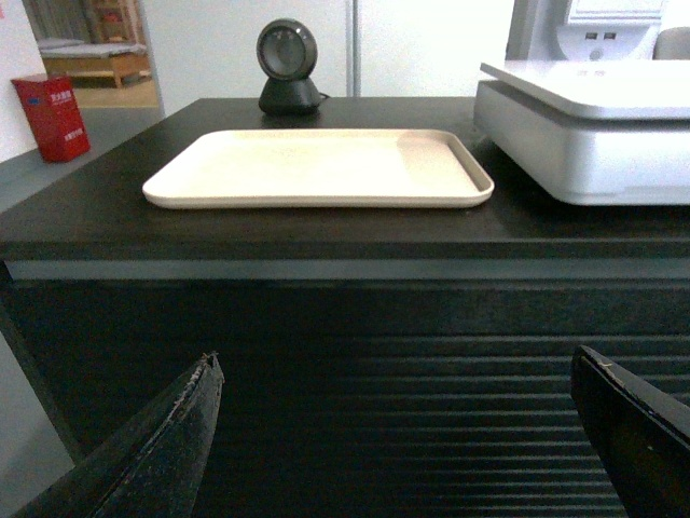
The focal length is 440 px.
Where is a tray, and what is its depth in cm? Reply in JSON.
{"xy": [322, 167], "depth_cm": 45.9}
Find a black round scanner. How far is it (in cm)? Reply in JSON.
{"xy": [286, 68], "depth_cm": 66.3}
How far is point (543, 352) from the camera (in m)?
0.351
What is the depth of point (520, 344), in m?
0.349
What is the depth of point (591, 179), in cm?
30.9
